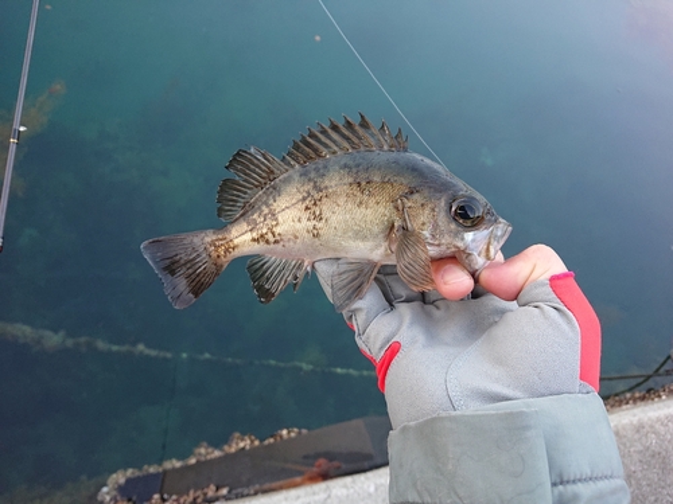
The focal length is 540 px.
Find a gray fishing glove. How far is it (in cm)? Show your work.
Pixel: (473, 343)
Edges: (357, 340), (596, 348)
Apparent size = sqrt((596 - 357)**2 + (348 - 340)**2) = 239 px
Real size ~ 11.0 cm
Distance = focal length * real size / apparent size = 540 * 11.0 / 239 = 24.9 cm
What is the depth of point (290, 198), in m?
0.304
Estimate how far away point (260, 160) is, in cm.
31.8
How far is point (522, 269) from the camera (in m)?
0.264
